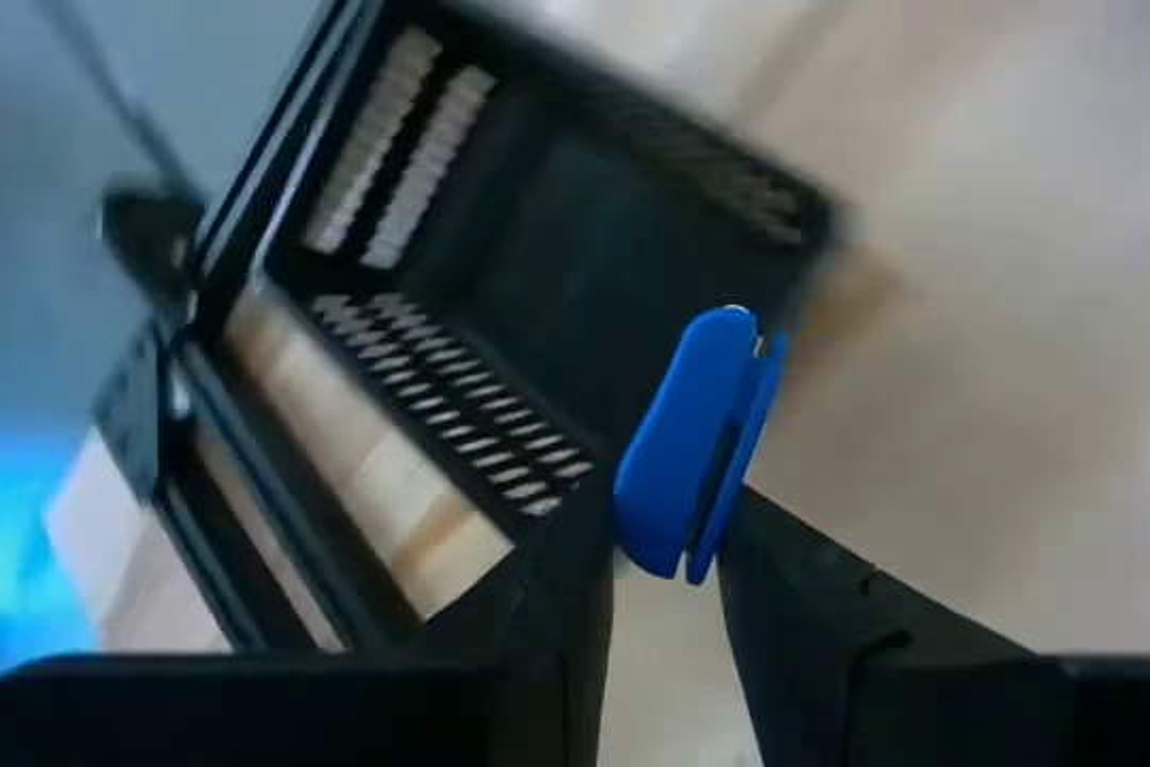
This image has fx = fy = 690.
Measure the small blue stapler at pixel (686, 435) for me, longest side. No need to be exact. Estimated 4 cm.
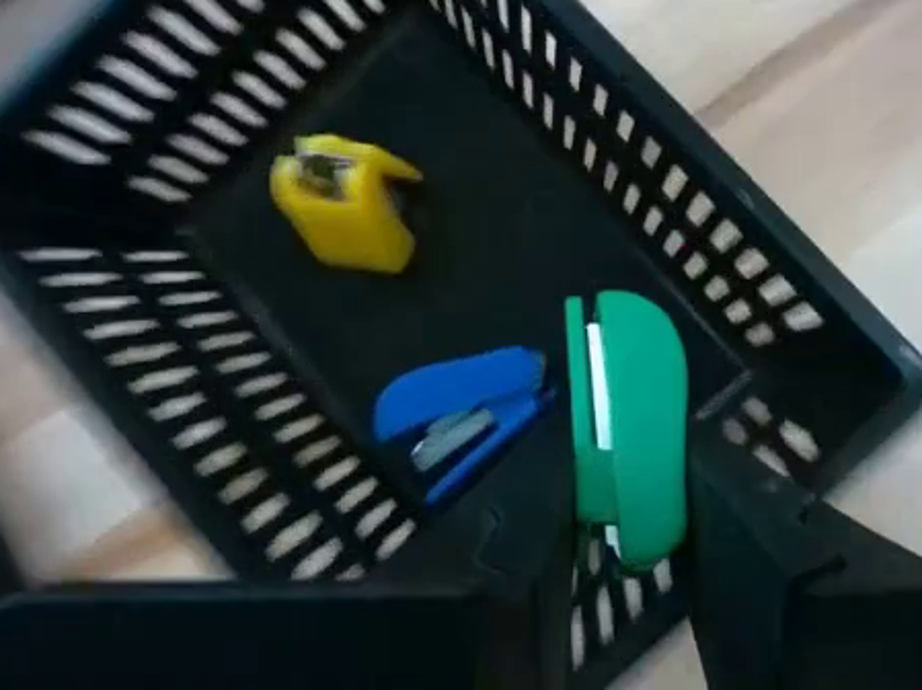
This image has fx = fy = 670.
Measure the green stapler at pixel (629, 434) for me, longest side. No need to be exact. Estimated 4 cm.
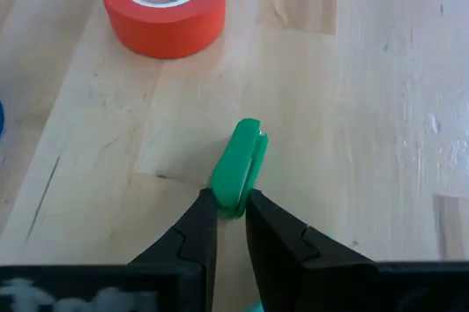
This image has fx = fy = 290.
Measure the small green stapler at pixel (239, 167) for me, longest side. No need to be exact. Estimated 4 cm.
